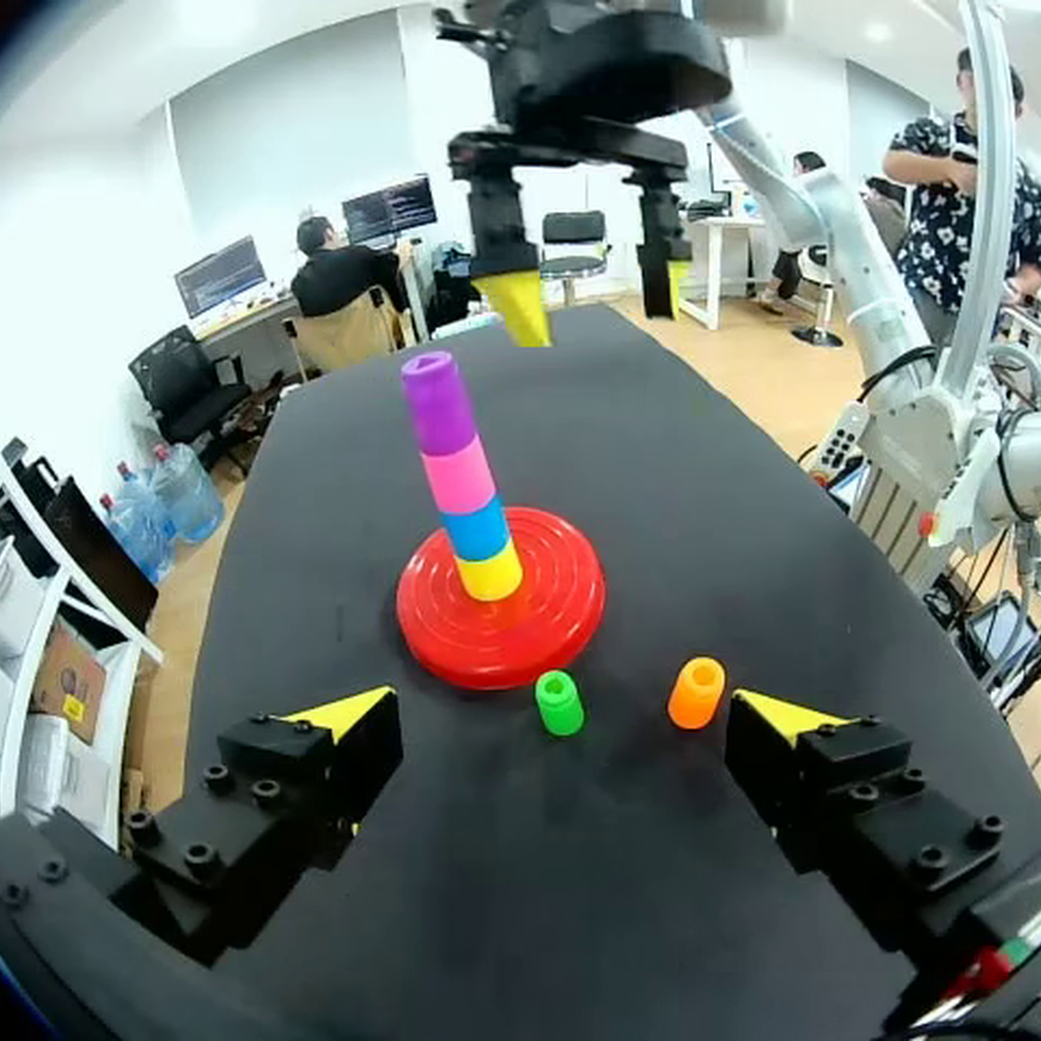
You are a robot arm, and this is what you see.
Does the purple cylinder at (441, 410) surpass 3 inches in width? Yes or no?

no

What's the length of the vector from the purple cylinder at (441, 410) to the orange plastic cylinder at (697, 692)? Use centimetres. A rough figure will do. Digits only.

22

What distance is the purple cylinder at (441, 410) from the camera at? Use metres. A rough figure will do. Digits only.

0.25

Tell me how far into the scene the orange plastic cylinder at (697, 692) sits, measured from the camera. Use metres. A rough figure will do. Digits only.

0.25

